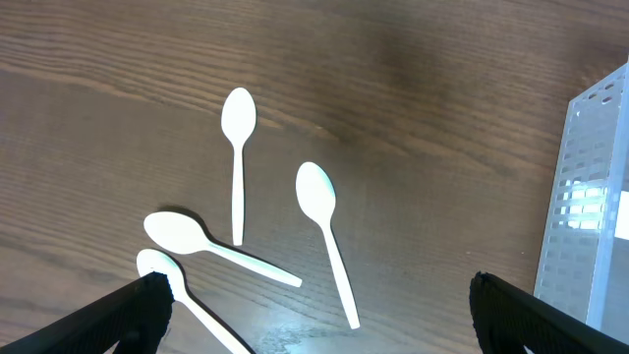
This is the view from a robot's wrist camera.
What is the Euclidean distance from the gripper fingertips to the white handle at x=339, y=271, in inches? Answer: 9.0
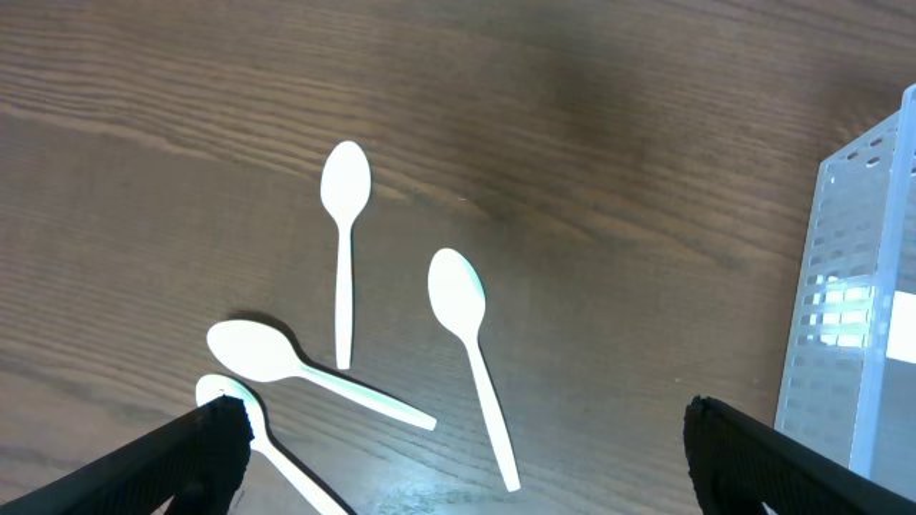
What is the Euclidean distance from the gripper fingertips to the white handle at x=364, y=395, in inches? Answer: 9.6
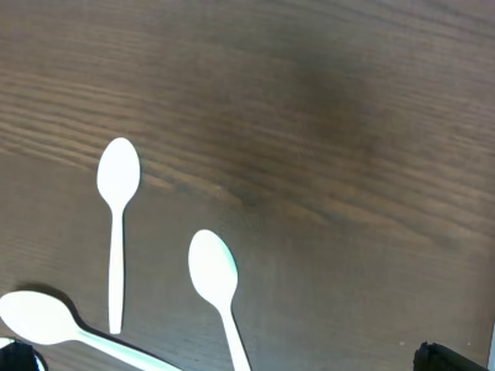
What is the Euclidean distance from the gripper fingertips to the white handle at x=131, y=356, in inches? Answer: 9.8
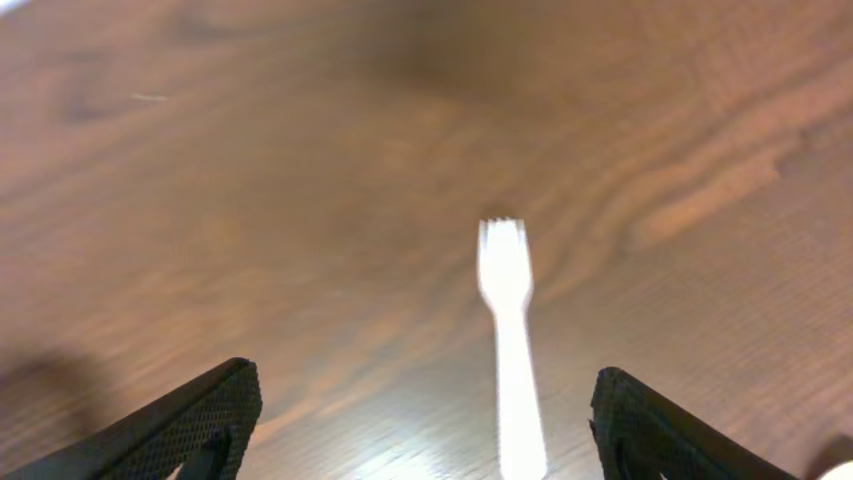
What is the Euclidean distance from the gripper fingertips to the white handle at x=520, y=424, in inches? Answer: 7.5
